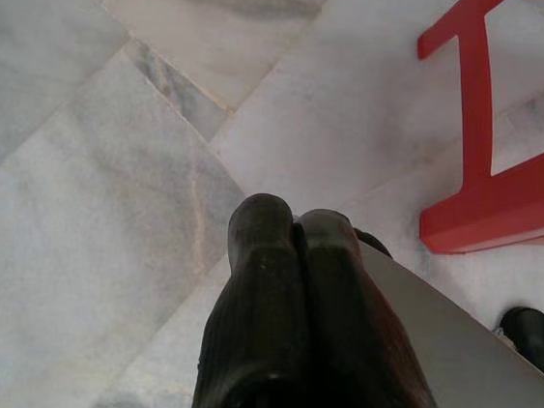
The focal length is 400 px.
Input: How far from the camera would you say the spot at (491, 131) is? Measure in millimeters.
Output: 422 mm
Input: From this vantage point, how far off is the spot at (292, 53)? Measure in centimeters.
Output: 58.5 cm
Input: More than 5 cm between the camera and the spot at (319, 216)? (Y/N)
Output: Y
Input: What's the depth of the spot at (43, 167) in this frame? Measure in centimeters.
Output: 55.2 cm
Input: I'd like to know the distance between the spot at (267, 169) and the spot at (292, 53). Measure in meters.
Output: 0.184 m
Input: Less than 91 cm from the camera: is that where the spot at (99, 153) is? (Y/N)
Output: Y
